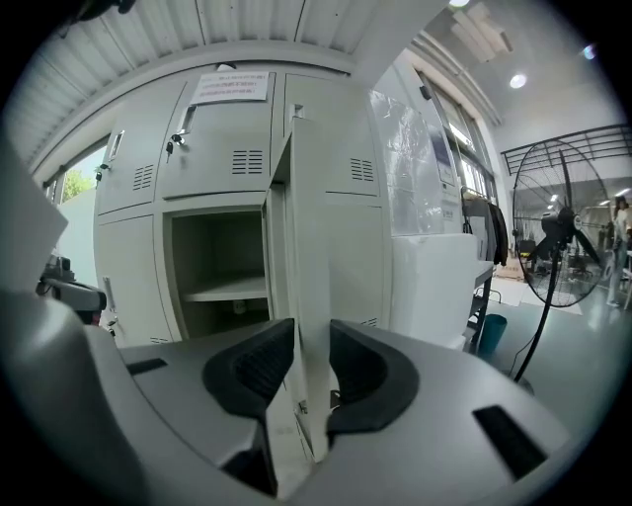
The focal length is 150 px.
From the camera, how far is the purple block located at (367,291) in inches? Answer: not found
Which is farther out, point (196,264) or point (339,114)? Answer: point (196,264)
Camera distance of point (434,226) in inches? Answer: 22.8
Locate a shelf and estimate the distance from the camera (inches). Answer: (229,290), 14.9 in
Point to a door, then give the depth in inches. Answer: (307,218), 4.0 in
